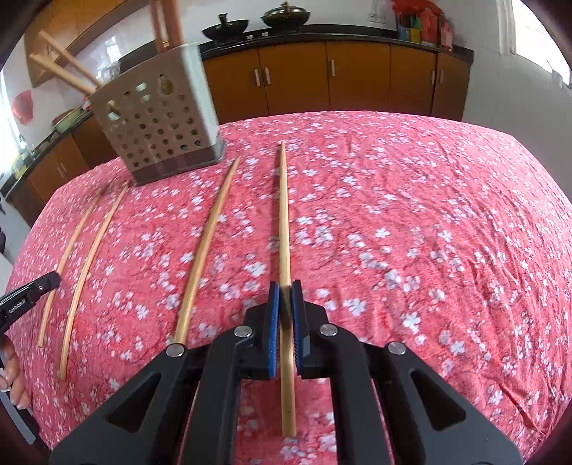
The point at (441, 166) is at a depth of 19.4 cm.
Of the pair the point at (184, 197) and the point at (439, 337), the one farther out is the point at (184, 197).
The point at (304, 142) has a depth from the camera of 24.1 cm.
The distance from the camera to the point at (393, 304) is 11.3 cm.
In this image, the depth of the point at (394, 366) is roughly 5.6 cm.
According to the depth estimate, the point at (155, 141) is 19.7 cm from the camera.
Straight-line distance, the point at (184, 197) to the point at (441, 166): 27.7 cm.
